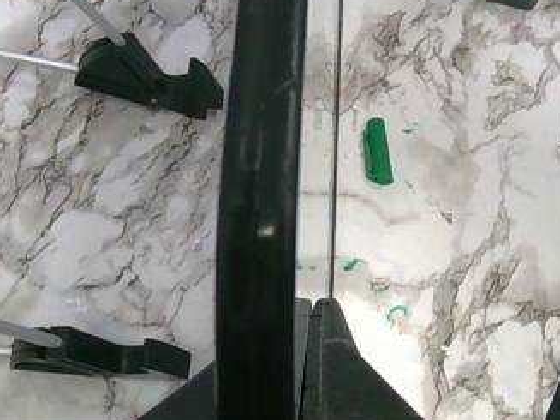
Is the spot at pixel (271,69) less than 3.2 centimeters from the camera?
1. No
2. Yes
1

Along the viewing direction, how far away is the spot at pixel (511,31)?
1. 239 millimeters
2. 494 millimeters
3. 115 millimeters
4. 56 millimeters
2

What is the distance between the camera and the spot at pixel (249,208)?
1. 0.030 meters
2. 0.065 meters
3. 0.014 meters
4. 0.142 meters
2

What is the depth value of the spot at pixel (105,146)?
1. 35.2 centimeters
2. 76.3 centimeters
1

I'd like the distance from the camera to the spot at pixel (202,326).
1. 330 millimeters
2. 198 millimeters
1

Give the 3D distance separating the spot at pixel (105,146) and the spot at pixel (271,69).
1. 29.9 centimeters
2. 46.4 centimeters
1

